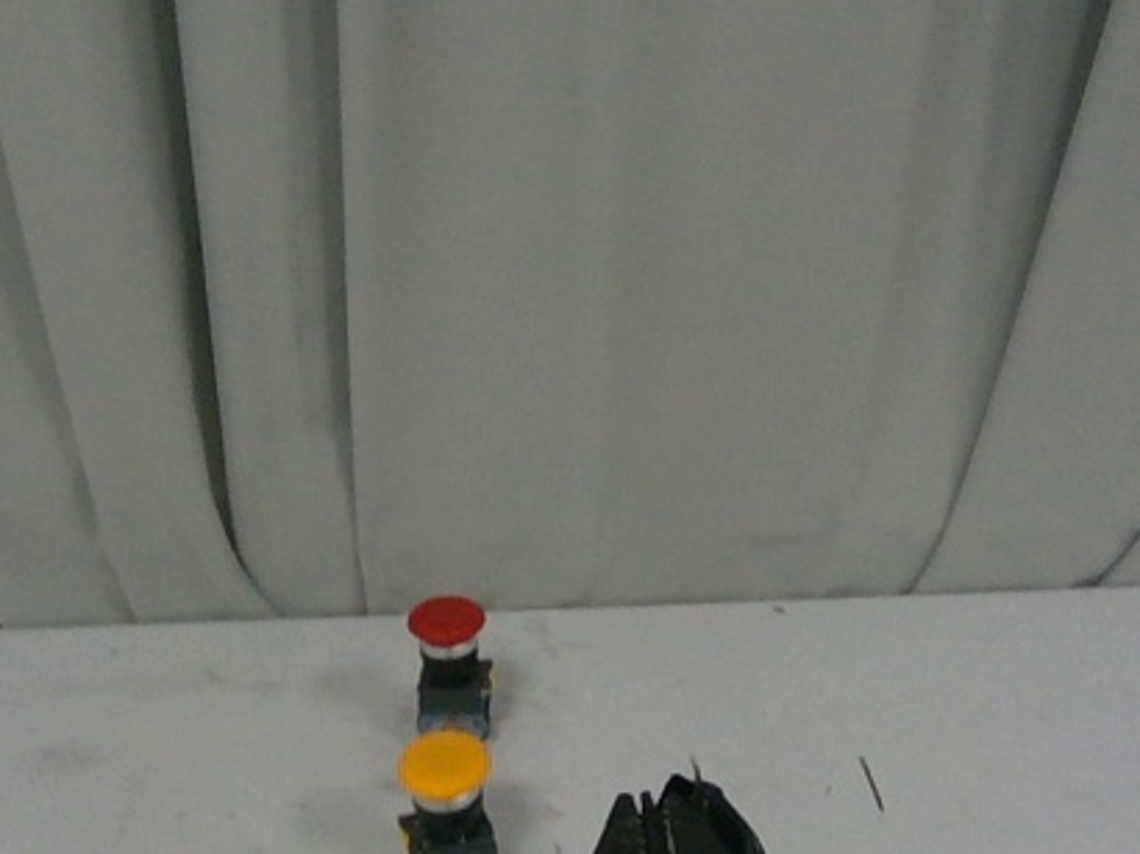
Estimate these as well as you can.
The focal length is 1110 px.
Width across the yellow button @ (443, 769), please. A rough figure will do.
About 4 centimeters, judging by the image.
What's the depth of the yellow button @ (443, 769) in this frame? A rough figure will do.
44 centimeters from the camera.
